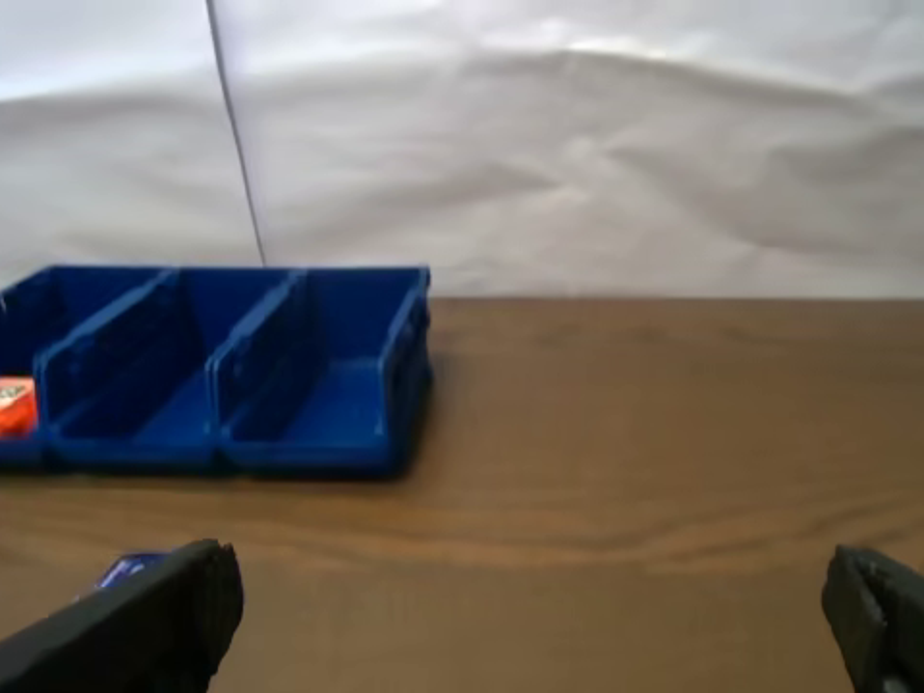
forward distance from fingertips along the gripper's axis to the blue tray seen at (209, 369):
9 inches
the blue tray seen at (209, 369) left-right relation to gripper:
left
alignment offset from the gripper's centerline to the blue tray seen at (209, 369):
7 inches to the left and 4 inches down
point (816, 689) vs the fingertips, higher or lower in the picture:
lower
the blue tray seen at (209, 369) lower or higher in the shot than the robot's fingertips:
higher
